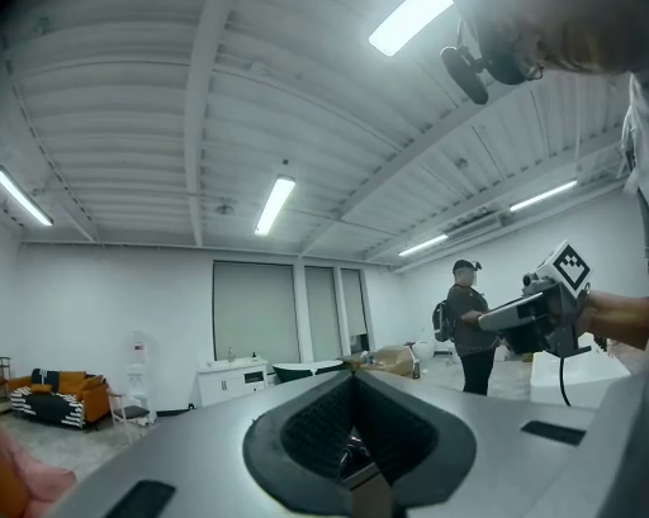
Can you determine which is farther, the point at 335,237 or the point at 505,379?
the point at 335,237

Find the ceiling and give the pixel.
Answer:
(141, 105)

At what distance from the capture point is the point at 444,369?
9.794 feet

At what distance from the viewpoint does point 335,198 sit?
8.607ft

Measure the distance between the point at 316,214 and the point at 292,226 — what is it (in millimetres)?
536

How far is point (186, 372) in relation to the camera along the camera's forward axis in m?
2.44

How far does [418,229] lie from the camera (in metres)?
3.48

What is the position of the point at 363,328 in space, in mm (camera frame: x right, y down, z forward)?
(970, 1798, 4642)

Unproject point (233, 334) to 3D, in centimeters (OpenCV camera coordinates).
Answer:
(-161.8, 129.7, 311.2)

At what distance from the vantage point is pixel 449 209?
114.20 inches

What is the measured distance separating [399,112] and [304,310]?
3.61m

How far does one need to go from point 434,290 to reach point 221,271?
4929 mm

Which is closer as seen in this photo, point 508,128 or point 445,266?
point 508,128

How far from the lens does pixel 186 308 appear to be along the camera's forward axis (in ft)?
9.31

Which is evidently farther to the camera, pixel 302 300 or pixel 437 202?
pixel 302 300

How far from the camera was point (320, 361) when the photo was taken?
3.72 m

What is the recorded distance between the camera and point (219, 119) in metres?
1.36

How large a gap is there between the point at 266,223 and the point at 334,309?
2712 millimetres
